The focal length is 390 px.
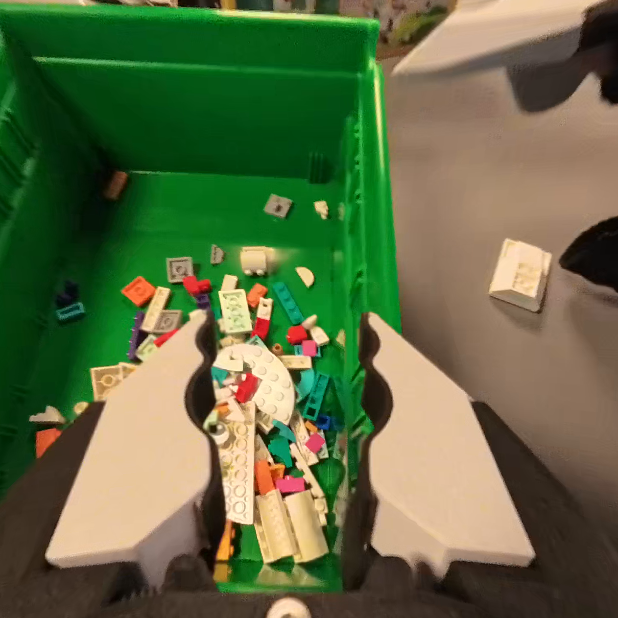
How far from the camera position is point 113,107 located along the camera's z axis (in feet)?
0.888

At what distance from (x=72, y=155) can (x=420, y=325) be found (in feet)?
0.862

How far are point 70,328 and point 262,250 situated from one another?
13.3cm

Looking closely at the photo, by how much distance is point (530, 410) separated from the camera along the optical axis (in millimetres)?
240

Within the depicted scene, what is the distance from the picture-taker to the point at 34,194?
0.789 ft

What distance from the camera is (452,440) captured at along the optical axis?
0.081 m

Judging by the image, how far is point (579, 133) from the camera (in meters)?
0.355

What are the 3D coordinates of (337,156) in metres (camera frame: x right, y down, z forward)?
(0.019, -0.103, 0.293)

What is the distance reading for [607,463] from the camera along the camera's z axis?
0.227 meters

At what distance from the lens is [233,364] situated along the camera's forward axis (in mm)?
228

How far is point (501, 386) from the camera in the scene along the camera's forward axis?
0.810ft

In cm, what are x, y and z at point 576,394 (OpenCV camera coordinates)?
(16.5, 5.6, 24.7)

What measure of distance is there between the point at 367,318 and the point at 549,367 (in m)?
0.182

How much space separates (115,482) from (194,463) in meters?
0.014

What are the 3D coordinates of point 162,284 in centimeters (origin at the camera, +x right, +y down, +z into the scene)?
(-9.9, -1.4, 26.6)

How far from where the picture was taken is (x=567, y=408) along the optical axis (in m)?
0.242

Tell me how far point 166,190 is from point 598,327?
1.038 feet
